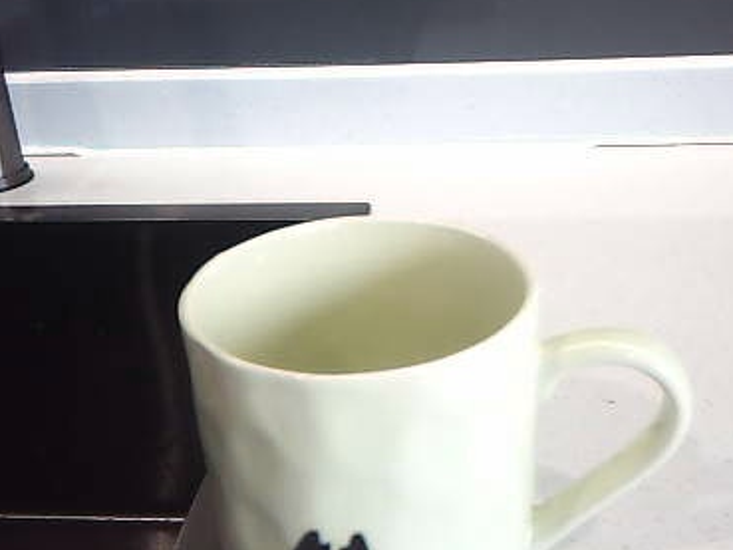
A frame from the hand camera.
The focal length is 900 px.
camera to the surface at (366, 517) distance pls
[1] 207 mm
[2] 438 mm
-> [1] 207 mm
Is the surface at (54, 2) farther from the camera than the surface at (294, 392), or is it the other way around?
[1] the surface at (294, 392)
[2] the surface at (54, 2)
-> [2] the surface at (54, 2)
Nearer to camera: the surface at (626, 50), or the mug near (374, 415)?
[1] the surface at (626, 50)
[2] the mug near (374, 415)
-> [2] the mug near (374, 415)
What's the range from the camera to the surface at (473, 410)?
[1] 201 mm
[2] 436 mm
-> [1] 201 mm
How far back from the lens is the surface at (72, 199)?
[1] 859 mm
[2] 368 mm
[3] 562 mm
-> [3] 562 mm
Find the depth of the surface at (368, 340).
[1] 153 mm
[2] 272 mm
[3] 864 mm
[4] 485 mm
-> [2] 272 mm
